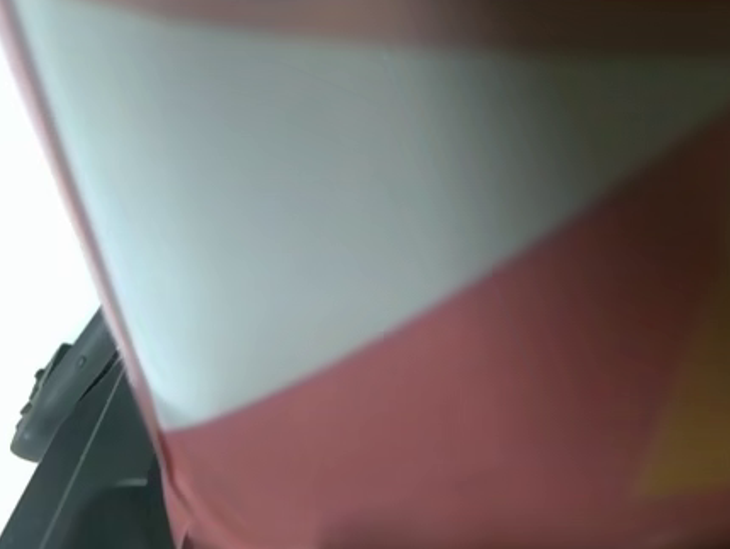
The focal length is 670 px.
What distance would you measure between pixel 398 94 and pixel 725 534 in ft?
0.197

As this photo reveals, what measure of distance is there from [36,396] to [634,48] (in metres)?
0.502

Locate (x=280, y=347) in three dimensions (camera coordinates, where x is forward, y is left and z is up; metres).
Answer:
(0.081, 0.010, -0.008)

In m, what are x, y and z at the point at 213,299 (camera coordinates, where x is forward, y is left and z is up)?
(0.088, 0.020, -0.003)

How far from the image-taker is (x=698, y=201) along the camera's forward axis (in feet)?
0.244

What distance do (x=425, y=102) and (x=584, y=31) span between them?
0.021 m

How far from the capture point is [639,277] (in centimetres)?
7.3

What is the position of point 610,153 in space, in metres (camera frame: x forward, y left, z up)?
(0.078, -0.029, 0.014)

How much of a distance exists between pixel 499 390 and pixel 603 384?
0.035 ft

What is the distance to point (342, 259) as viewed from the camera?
0.083 m

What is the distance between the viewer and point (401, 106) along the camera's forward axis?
81mm

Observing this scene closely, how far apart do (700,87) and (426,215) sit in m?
0.035

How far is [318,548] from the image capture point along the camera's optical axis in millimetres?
69

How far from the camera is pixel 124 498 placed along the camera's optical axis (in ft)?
0.230

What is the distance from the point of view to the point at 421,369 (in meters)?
0.074

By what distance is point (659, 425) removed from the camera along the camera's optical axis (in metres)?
0.069

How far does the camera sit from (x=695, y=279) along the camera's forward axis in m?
0.072

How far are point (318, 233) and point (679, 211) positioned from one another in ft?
0.140
